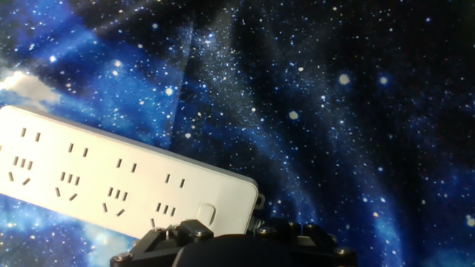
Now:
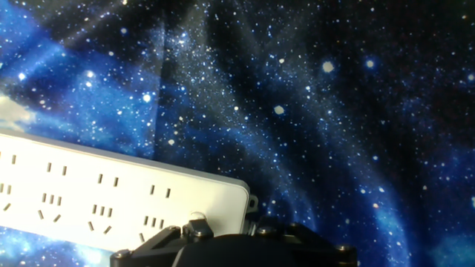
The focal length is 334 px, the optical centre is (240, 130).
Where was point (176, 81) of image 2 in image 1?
[198, 79]
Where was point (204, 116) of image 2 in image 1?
[222, 113]
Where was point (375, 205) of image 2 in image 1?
[375, 213]
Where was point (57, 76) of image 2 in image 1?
[86, 62]
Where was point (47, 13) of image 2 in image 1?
[82, 1]
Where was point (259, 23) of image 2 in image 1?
[283, 31]
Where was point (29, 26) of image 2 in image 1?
[63, 12]
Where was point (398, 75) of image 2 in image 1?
[409, 93]
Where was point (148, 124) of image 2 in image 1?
[168, 117]
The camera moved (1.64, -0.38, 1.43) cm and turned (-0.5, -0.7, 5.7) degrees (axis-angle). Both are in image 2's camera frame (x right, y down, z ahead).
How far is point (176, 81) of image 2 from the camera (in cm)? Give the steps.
Same point in image 1: (198, 79)
Lens distortion: small
With the camera's turn undone = (198, 79) rotated by (0.5, 0.7, -5.7) degrees = (197, 80)
Parallax in x = 197 - 176 = 21 px
Pixels from centre = 197 - 240 = -43 px
Depth = (focal length × move right - pixels from centre × move ahead) / parallax = (334 × 1.64 - (-43) × 1.43) / 21 = (547.76 - (-61.49)) / 21 = 609.25 / 21 = 29.0 cm
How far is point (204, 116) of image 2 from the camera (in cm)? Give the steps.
Same point in image 1: (222, 113)
Lens distortion: small
With the camera's turn undone = (222, 113) rotated by (0.5, 0.7, -5.7) degrees = (224, 112)
Parallax in x = 224 - 204 = 20 px
Pixels from centre = 224 - 240 = -16 px
Depth = (focal length × move right - pixels from centre × move ahead) / parallax = (334 × 1.64 - (-16) × 1.43) / 20 = (547.76 - (-22.88)) / 20 = 570.64 / 20 = 28.5 cm
